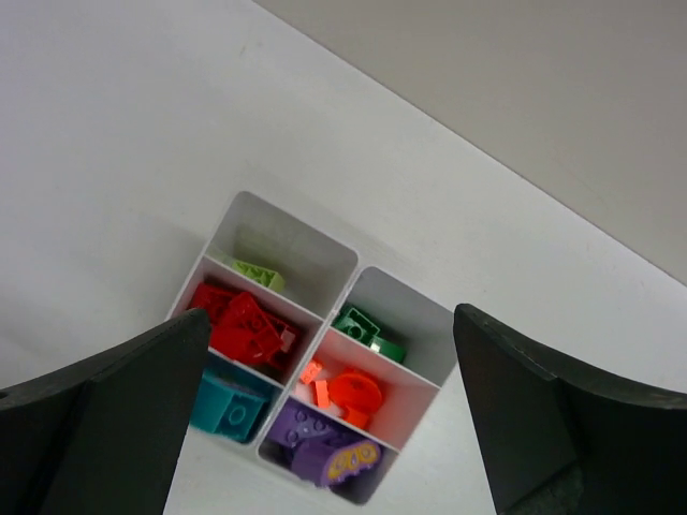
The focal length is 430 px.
Comparing the point at x=449, y=340 with the point at x=104, y=180, the object at greater depth is the point at x=104, y=180.
From the lens, the point at x=384, y=230 is about 449 millimetres away.
The point at x=229, y=294 sits 312 millimetres from the camera.
The image puts the point at x=47, y=368 at a depth of 333 millimetres.
Measured from the camera, the point at x=125, y=39 is 424 millimetres away.
